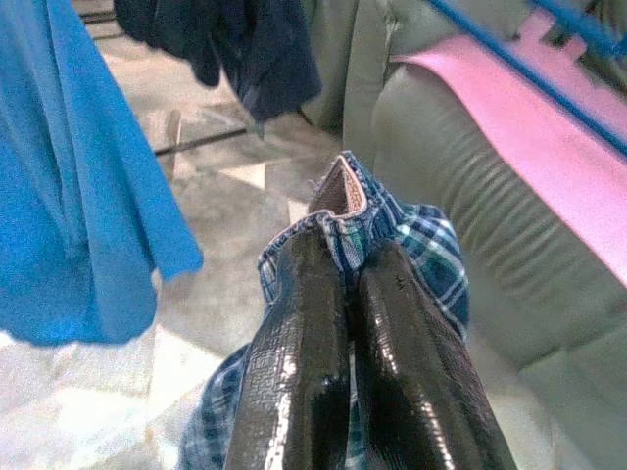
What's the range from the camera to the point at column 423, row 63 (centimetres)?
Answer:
About 68.2 centimetres.
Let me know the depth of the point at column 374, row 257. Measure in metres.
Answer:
About 0.082 metres.
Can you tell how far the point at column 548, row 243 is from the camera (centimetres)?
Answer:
About 58.3 centimetres.
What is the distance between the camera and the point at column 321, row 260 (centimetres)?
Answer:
About 7.7 centimetres.
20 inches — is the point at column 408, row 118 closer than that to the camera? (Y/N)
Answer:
N.
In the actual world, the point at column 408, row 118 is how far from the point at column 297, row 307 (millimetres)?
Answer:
About 725 millimetres.
